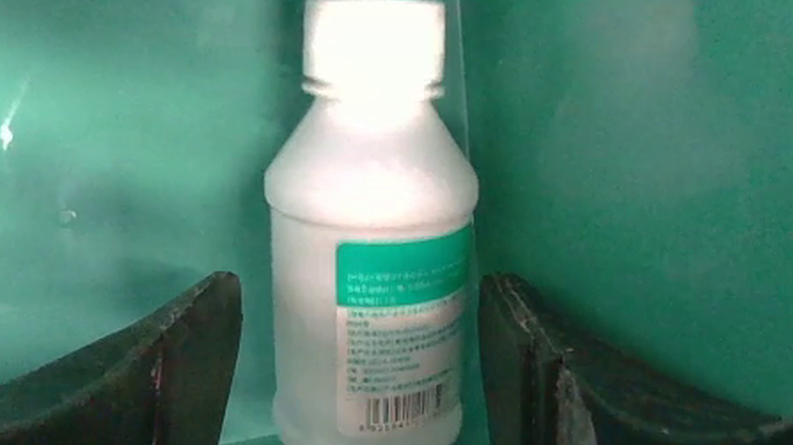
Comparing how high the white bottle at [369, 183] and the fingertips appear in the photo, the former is higher.
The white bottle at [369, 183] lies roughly 1.1 inches from the fingertips.
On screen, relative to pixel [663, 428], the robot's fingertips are higher.
